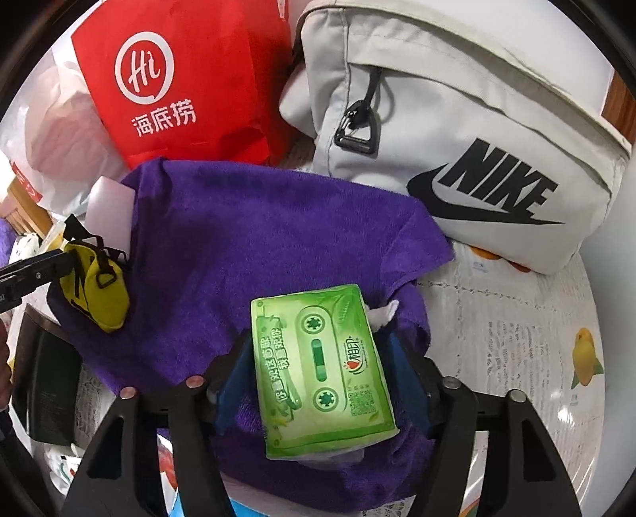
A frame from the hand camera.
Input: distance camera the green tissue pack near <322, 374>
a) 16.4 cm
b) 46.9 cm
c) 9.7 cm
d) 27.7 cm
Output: c)
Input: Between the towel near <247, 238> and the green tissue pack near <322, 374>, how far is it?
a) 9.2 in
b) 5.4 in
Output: b)
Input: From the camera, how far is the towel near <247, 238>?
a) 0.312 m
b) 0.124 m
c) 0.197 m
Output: c)
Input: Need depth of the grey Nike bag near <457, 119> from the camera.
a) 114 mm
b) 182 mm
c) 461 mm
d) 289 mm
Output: a)
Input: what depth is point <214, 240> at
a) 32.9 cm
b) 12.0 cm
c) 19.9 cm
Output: c)
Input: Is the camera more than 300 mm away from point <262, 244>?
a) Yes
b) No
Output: b)
